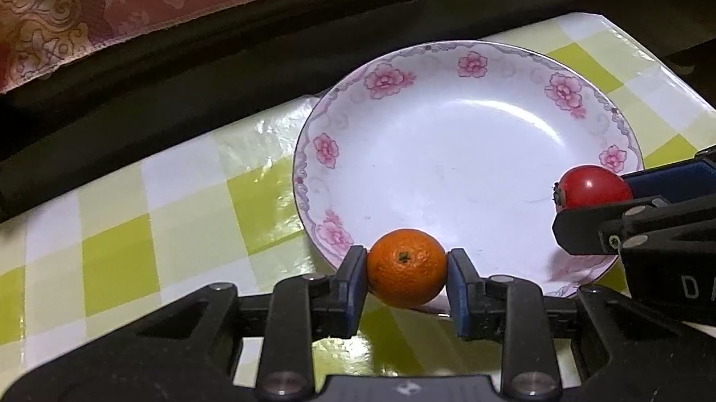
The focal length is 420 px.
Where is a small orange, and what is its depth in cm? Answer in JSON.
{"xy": [405, 265], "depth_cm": 14.7}
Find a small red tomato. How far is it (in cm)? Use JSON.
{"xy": [582, 186], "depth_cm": 15.9}
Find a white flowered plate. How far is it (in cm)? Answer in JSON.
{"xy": [450, 140], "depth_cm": 25.1}
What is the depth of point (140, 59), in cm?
23.4
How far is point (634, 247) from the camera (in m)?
0.087
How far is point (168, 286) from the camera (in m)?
0.197
